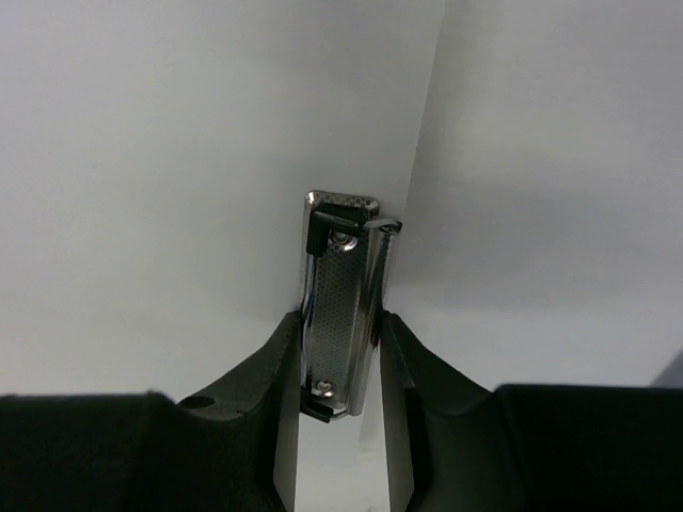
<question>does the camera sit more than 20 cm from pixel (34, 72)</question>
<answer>no</answer>
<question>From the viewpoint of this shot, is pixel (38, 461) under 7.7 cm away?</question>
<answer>yes</answer>
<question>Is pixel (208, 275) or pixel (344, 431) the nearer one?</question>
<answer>pixel (208, 275)</answer>
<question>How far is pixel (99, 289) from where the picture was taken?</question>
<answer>about 16.6 cm</answer>
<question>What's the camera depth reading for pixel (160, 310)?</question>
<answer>about 17.2 cm</answer>
